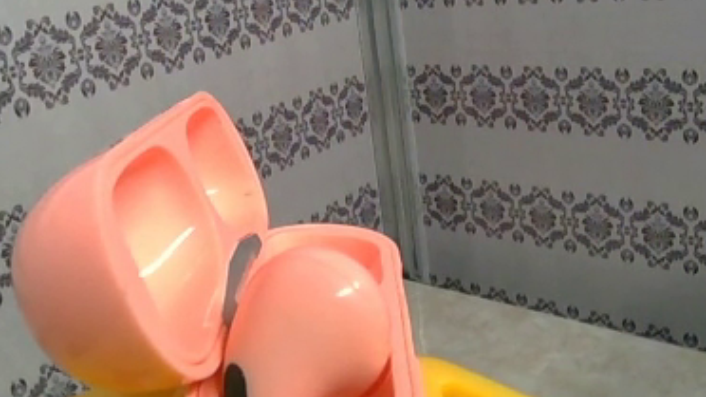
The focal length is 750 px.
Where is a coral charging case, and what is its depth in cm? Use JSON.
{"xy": [126, 249], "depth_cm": 5.9}
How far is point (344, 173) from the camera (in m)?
0.858
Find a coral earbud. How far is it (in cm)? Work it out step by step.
Position in the image: (306, 348)
Opposite edges: (228, 339), (388, 339)
Size in pixels = 388 - 228 = 160 px
True size ≈ 1.4 cm
Depth = focal length × true size / size in pixels = 750 × 1.4 / 160 = 6.6 cm
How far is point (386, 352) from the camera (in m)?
0.068
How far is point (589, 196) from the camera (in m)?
0.760
